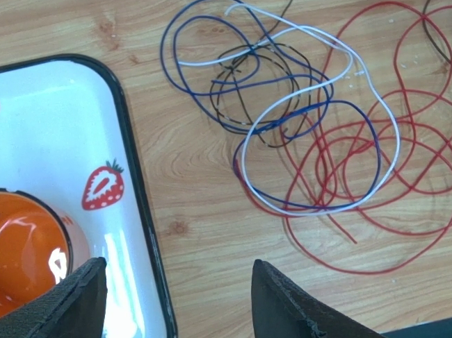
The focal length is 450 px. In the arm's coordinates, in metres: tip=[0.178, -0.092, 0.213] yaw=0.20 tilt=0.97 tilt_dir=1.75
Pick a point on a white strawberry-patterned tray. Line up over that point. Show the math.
White strawberry-patterned tray: pixel (43, 91)
Spot straight below the gripper: (173, 265)
Gap right in the picture ≈ -0.104 m
Gap up in the picture ≈ 0.136 m
Picture right, in the arm's axes = (cos(yaw), sin(yaw)) = (cos(0.20), sin(0.20)) = (0.980, 0.199)
Picture up, in the arm's axes = (-sin(yaw), cos(yaw)) = (-0.199, 0.980)
Move = gap right · picture right + gap up · picture up = -0.104 · (0.980, 0.199) + 0.136 · (-0.199, 0.980) = (-0.129, 0.113) m
Goal = tip + move = (0.178, -0.092) + (-0.129, 0.113) = (0.049, 0.021) m
Length of the move = √((-0.129)² + 0.113²) = 0.171 m
Lined up before moving (within 0.02 m)? 0.171 ≥ 0.02, so no
